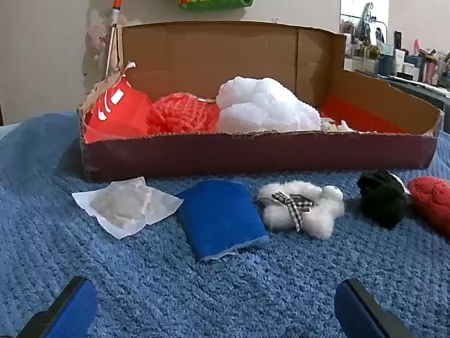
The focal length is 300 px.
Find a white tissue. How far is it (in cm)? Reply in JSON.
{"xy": [250, 104], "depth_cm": 24.8}
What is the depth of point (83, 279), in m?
0.103
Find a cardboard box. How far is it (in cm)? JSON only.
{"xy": [193, 58], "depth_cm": 43.4}
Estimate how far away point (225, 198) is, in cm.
20.2
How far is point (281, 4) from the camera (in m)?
1.159
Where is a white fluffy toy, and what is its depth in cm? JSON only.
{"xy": [299, 207], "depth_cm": 18.8}
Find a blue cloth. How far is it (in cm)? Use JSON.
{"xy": [220, 220], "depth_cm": 18.3}
